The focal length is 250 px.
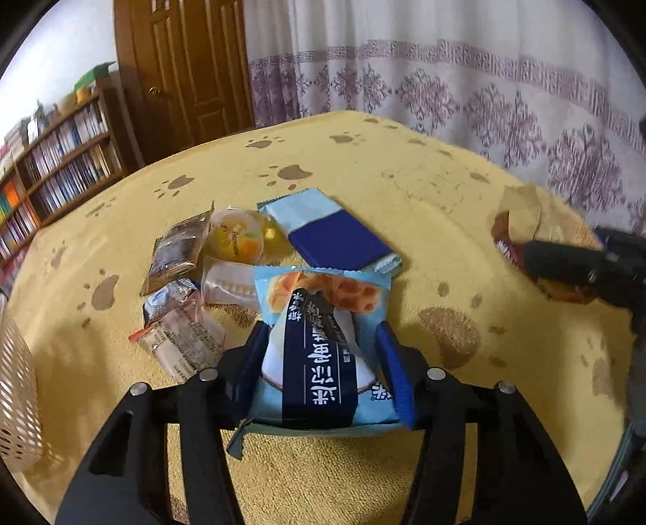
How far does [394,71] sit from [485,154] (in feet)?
0.982

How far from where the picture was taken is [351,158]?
30.8cm

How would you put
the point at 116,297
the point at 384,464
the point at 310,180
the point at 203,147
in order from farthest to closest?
the point at 203,147 > the point at 310,180 > the point at 116,297 > the point at 384,464

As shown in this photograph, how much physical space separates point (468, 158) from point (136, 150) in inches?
66.72

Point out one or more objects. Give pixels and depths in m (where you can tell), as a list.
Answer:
- blue-and-pale-blue flat pack [330, 234]: 0.179 m
- clear jelly cup [236, 236]
- yellow paw-print cloth [384, 162]: 0.299 m
- dark foil sachet [177, 253]: 0.162 m
- light-blue snack packet [323, 343]: 0.090 m
- white perforated basket [15, 395]

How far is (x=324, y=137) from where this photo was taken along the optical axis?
1.233 feet

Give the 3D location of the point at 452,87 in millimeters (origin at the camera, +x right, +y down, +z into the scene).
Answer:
(255, -342, 337)

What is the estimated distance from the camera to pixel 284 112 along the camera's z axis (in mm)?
1107

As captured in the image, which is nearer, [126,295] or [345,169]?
[126,295]

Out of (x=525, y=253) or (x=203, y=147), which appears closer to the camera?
(x=525, y=253)

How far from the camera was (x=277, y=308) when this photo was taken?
12.0cm

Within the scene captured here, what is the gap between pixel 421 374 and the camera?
76 millimetres

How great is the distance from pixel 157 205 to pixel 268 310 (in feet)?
0.806

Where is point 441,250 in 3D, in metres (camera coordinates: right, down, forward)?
(0.097, -0.011, 0.184)

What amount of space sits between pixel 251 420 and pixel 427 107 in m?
0.694

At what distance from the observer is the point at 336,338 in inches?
3.70

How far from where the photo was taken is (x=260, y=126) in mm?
1233

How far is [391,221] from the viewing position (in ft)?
0.697
